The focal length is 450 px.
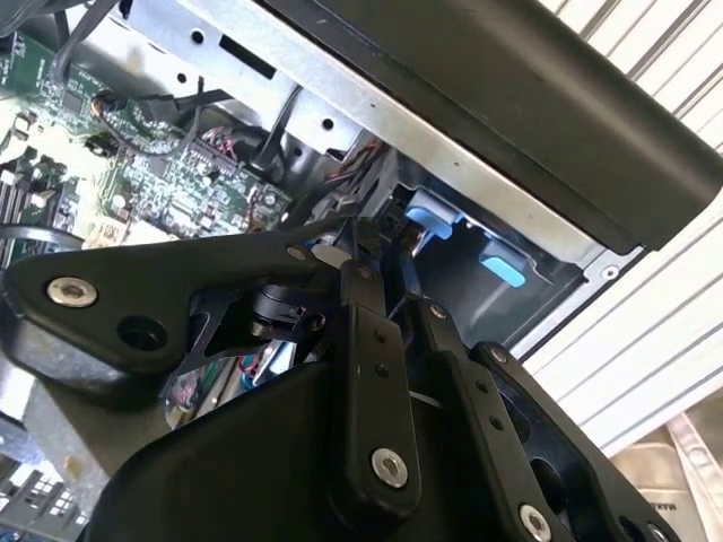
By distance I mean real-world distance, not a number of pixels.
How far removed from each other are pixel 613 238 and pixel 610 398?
1.040 ft

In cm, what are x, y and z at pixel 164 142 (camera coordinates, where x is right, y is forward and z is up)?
(-12.3, 28.0, 8.0)

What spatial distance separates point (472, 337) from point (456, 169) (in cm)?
9.4

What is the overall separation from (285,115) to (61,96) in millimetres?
176

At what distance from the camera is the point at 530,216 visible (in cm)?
13.1

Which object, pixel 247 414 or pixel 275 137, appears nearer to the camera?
pixel 247 414

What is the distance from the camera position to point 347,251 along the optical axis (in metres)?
0.134

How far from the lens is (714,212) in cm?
29.6

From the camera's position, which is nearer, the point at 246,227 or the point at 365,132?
the point at 365,132

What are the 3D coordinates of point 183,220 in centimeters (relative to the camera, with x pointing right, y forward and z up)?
(-12.1, 30.6, 3.4)

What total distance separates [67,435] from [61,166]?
0.292 meters

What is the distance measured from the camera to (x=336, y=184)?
8.11 inches

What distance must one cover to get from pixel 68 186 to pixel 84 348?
29.2 centimetres

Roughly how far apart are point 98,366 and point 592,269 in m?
0.135

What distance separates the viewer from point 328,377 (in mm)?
84

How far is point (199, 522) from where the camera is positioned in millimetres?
53

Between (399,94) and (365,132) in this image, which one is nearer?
(399,94)

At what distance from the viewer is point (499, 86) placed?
0.114 metres

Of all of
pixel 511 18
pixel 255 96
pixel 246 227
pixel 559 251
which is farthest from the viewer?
pixel 246 227

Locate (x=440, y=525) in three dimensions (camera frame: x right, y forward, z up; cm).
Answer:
(1.2, 6.6, -3.8)

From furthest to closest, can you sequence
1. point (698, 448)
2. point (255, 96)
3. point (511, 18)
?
point (698, 448) → point (255, 96) → point (511, 18)

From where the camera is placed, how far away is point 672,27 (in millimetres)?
246

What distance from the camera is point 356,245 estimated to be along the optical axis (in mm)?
133
